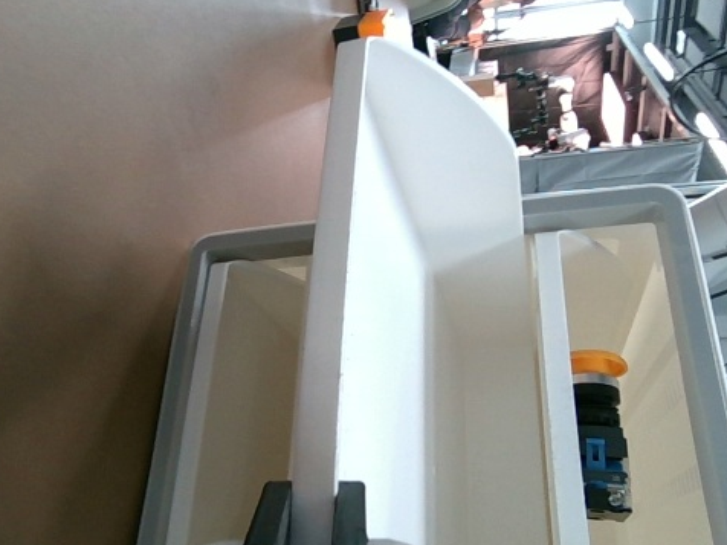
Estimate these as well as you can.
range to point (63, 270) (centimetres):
26.9
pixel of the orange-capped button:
(602, 432)
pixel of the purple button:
purple button not found
